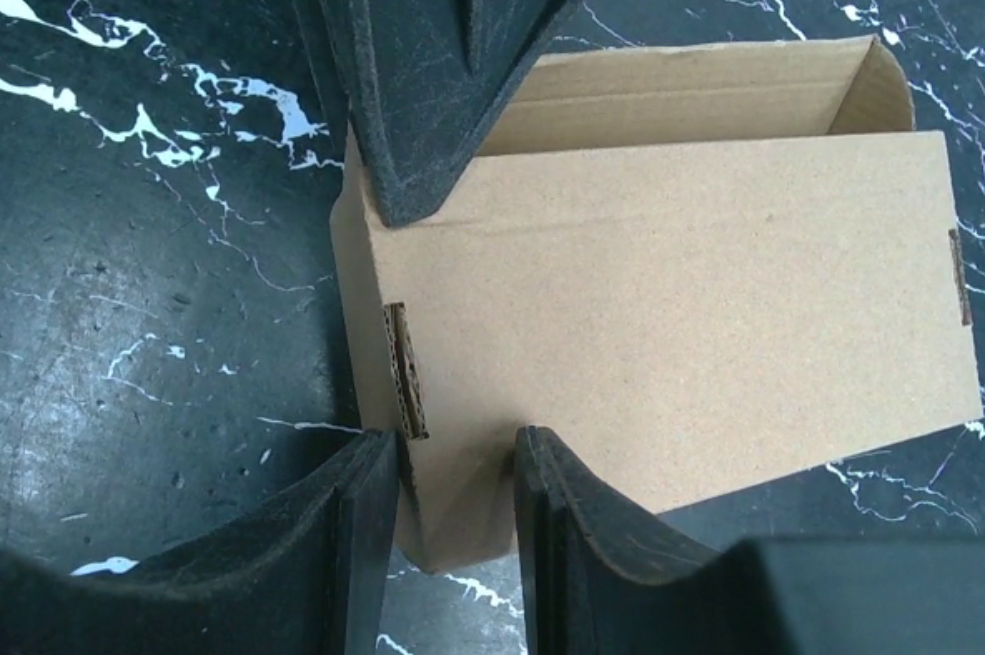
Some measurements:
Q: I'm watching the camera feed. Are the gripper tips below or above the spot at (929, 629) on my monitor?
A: The gripper tips appear above the spot at (929, 629) in the picture.
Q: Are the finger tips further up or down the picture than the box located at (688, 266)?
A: The finger tips are further down in the picture.
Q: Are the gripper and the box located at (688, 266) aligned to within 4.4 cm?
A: No
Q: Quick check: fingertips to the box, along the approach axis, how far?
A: 4.2 cm or so.
